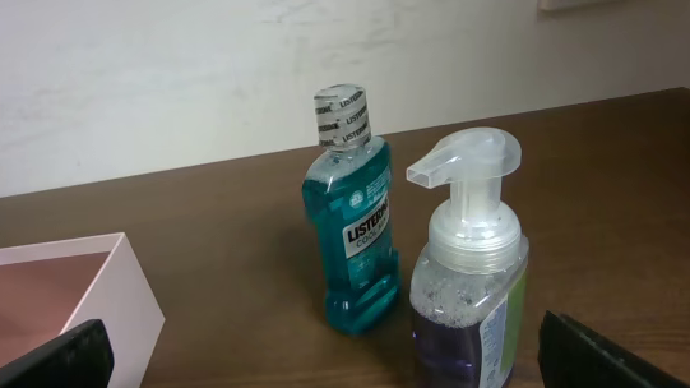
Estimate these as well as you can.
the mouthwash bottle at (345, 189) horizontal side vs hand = Right.
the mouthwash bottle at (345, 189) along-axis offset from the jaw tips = 16 cm.
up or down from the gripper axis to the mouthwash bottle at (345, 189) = Down.
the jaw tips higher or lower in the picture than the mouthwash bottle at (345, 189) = Lower.
